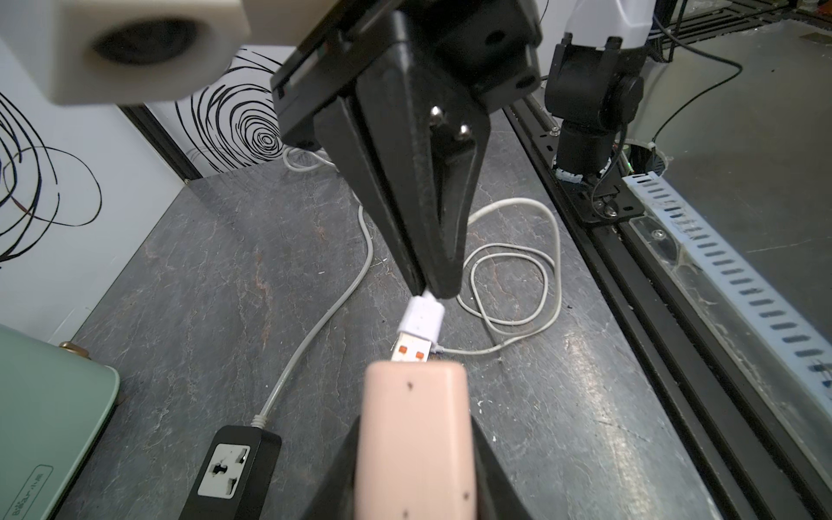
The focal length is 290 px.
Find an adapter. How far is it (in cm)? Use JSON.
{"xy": [417, 427], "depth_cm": 6.5}
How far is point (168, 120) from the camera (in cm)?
63.0
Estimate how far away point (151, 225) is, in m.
0.596
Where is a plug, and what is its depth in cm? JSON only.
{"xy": [420, 322], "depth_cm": 10.7}
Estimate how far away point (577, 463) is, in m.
0.217
